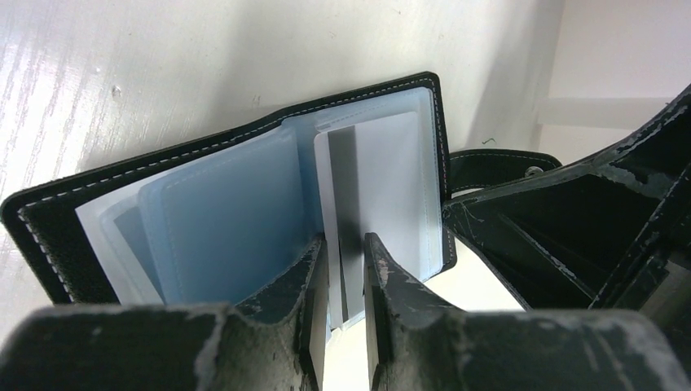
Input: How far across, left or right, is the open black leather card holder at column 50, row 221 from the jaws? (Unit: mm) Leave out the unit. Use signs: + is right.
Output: -84
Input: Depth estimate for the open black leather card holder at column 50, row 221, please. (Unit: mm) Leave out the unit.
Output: 100
